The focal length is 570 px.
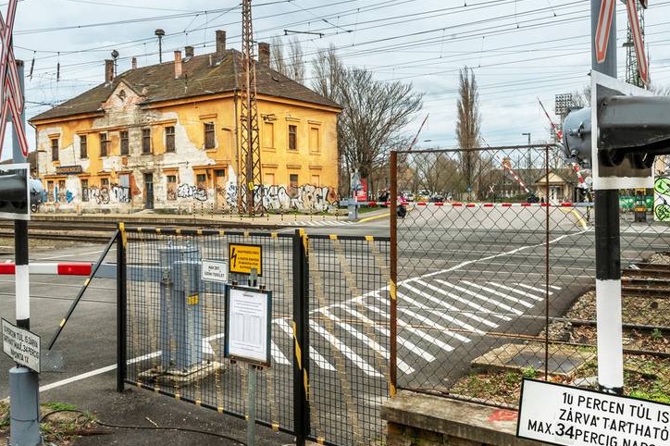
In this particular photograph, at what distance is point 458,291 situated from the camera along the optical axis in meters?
11.3

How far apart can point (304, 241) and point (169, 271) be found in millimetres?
2424

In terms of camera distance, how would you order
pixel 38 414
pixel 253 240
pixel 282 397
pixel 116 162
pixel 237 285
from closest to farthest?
pixel 237 285, pixel 38 414, pixel 282 397, pixel 253 240, pixel 116 162

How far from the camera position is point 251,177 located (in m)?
33.8

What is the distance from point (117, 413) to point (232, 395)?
1085mm

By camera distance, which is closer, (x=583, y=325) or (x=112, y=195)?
(x=583, y=325)

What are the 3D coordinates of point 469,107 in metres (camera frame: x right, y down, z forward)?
(11.98, -10.26, 49.82)

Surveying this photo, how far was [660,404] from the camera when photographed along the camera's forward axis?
6.89ft

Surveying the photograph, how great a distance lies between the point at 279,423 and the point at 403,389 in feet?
5.07

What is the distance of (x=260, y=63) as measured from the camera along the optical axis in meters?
45.2

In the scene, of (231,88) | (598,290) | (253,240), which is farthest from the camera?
(231,88)

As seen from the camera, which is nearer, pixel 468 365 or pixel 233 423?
pixel 233 423

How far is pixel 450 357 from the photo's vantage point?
6.98m

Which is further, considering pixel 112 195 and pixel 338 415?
pixel 112 195

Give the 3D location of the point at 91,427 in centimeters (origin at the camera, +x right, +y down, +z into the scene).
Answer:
(-219, 183, 524)

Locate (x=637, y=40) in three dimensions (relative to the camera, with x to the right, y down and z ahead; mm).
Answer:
(1154, -698, 2110)

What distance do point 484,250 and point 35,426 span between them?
1599 centimetres

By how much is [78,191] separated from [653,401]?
51.4m

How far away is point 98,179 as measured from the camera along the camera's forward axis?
46.6 meters

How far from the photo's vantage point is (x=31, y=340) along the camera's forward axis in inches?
184

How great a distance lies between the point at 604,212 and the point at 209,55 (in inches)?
1812

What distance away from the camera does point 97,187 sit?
46711 millimetres

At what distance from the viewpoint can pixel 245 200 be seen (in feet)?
124
